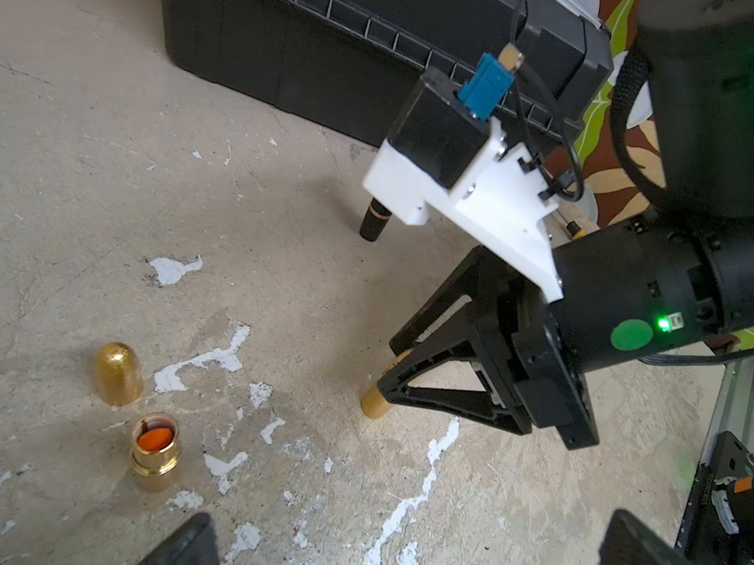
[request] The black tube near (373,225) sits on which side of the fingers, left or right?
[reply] Left
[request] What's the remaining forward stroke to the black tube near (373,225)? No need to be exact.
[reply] 275 millimeters
